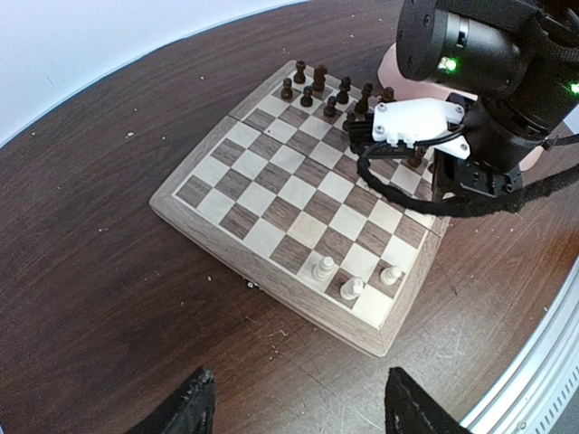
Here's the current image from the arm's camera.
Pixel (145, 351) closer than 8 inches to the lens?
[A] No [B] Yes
A

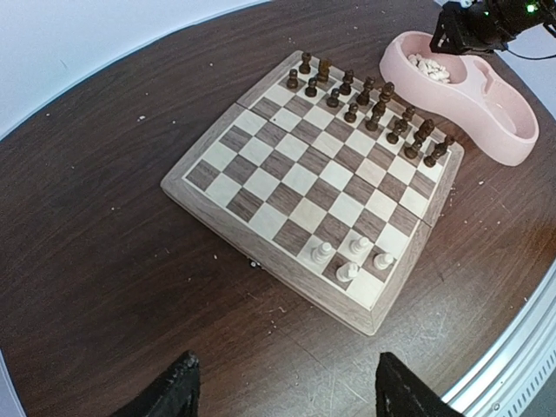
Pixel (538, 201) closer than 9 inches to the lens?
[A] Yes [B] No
B

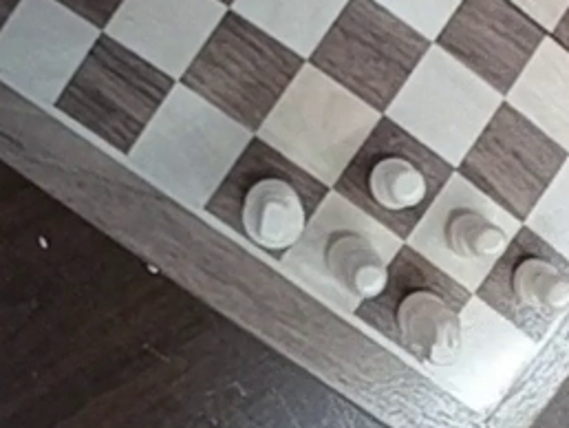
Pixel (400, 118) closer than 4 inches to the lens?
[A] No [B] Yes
A

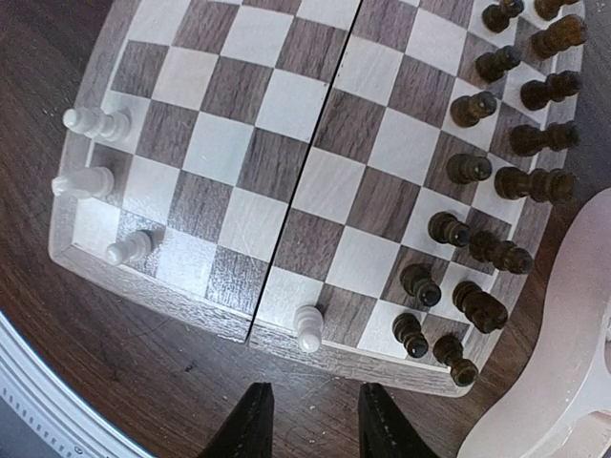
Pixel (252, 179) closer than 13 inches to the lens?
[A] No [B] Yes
B

